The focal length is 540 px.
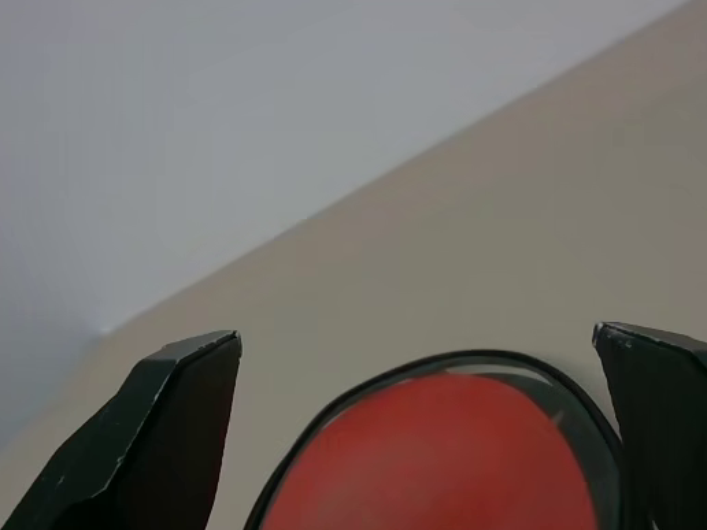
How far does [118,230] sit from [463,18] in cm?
52.2

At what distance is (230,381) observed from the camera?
0.10m

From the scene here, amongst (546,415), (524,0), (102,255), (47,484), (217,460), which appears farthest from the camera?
(102,255)

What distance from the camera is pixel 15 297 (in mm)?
810

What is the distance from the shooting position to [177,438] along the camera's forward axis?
2.82 inches

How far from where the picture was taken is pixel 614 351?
0.10m

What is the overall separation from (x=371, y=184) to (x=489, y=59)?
0.608 ft

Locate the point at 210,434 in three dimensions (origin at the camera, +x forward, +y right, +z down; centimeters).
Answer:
(8.4, -2.2, 2.7)

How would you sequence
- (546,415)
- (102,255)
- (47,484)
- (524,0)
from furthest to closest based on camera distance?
(102,255) → (524,0) → (546,415) → (47,484)

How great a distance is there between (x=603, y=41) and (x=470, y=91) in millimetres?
139

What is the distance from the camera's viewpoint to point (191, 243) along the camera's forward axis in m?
0.75

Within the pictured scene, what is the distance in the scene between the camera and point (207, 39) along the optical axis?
601mm

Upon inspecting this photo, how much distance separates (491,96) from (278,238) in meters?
0.31

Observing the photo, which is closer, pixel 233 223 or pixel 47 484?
pixel 47 484

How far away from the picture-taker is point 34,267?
0.79 metres

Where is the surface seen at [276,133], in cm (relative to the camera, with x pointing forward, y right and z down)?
(65.4, -9.3, -15.7)

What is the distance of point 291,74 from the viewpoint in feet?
2.01

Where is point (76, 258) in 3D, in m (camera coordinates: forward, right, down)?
(0.777, -0.400, -0.009)

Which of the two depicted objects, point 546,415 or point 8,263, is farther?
point 8,263

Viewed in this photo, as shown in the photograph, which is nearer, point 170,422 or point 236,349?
point 170,422

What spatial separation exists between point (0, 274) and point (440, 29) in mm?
701

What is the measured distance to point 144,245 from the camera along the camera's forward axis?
76.0cm

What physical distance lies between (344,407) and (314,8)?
0.45m
